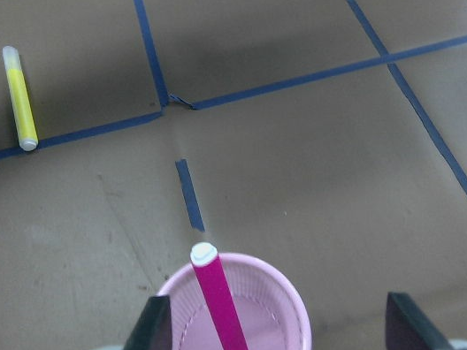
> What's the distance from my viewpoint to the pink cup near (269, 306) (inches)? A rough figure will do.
~11 in
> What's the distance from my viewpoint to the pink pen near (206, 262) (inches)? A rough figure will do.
~8 in
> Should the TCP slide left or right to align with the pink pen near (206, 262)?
Left
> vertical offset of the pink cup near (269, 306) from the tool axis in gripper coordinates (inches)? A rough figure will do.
Down: 2 in
